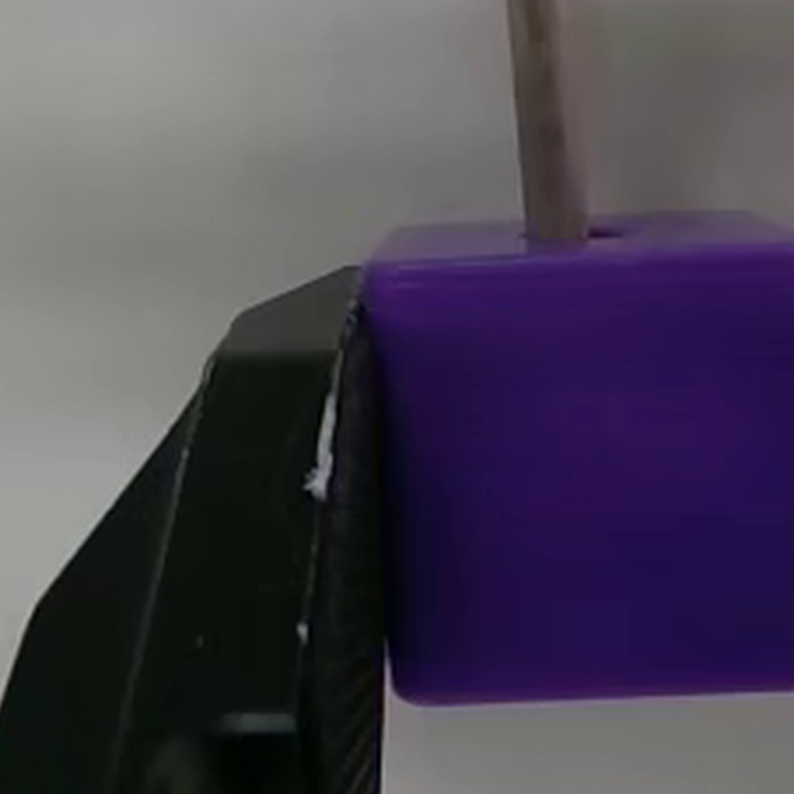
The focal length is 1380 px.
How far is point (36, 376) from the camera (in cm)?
10.6
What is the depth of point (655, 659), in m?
0.083
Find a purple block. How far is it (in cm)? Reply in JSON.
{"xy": [606, 403], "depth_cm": 8.3}
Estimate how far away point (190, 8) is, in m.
0.106
